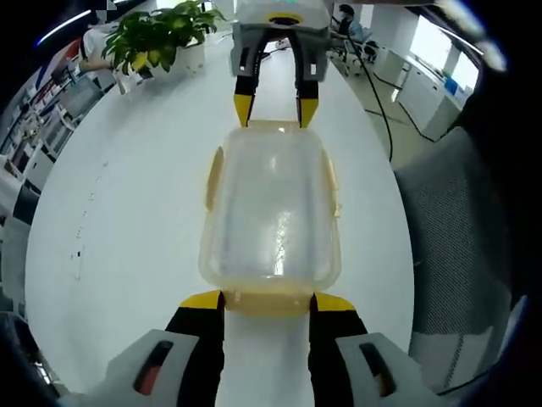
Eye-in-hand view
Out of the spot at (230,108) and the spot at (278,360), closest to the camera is the spot at (278,360).
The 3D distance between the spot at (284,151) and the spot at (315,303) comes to 169 millimeters.
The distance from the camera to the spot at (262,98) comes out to 340 millimeters.
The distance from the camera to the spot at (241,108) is 175 millimeters.
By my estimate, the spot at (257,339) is 163 millimeters from the camera.
